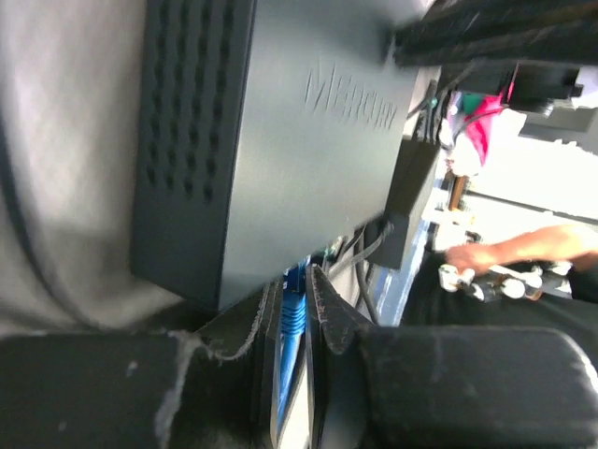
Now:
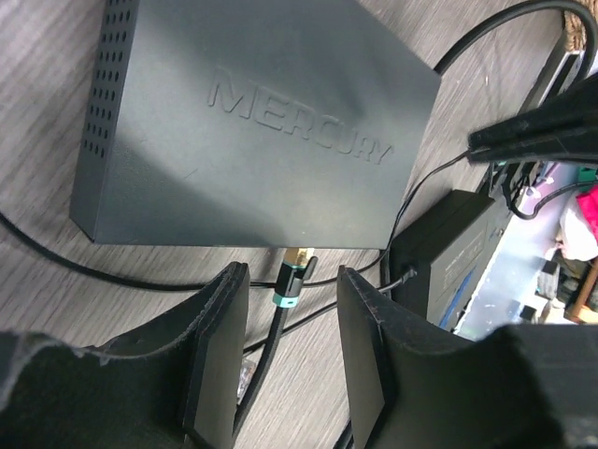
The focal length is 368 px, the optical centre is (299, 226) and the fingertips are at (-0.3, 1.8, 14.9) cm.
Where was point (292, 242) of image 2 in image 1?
[340, 232]
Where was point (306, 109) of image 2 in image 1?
[358, 84]
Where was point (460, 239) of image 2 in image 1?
[424, 186]
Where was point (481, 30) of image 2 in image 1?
out of view
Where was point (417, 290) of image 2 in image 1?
[396, 243]
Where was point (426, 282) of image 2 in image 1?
[404, 232]
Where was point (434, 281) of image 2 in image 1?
[409, 229]
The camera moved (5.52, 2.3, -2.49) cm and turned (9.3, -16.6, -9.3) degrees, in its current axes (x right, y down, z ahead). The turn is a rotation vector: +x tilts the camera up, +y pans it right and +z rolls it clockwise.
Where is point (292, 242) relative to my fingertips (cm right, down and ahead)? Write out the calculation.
In image 1: (340, 232)
Lens distortion: small
Corrected for the turn = (340, 232) rotated by (-9.3, 16.6, 9.3) degrees = (450, 312)
Parallax in x = 450 - 292 = 158 px
Pixels from centre = 450 - 299 = 151 px
Depth = (focal length * move right - pixels from centre * move ahead) / parallax = (368 * 5.52 - 151 * (-2.49)) / 158 = (2031.36 - (-375.99)) / 158 = 2407.35 / 158 = 15.2 cm
Right of the camera = (x - centre x) * depth / focal length = (292 - 299) * 15.2 / 368 = -0.3 cm
Down from the camera = (y - centre y) * depth / focal length = (242 - 226) * 15.2 / 368 = 0.7 cm
From the fingertips = (right, down, depth) - fingertips = (-0.3, 0.7, 15.2) - (-0.3, 1.8, 14.9) = (0.0, -1.1, 0.3) cm
Would the fingertips close on that exact spot? maybe
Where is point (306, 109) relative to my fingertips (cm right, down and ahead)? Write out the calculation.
In image 1: (358, 84)
Lens distortion: small
Corrected for the turn = (358, 84) rotated by (-9.3, 16.6, 9.3) degrees = (490, 159)
Parallax in x = 490 - 306 = 184 px
Pixels from centre = 490 - 299 = 191 px
Depth = (focal length * move right - pixels from centre * move ahead) / parallax = (368 * 5.52 - 191 * (-2.49)) / 184 = (2031.36 - (-475.59)) / 184 = 2506.95 / 184 = 13.6 cm
Right of the camera = (x - centre x) * depth / focal length = (306 - 299) * 13.6 / 368 = 0.3 cm
Down from the camera = (y - centre y) * depth / focal length = (109 - 226) * 13.6 / 368 = -4.3 cm
From the fingertips = (right, down, depth) - fingertips = (0.3, -4.3, 13.6) - (-0.3, 1.8, 14.9) = (0.6, -6.1, -1.3) cm
Would the fingertips close on that exact spot? no
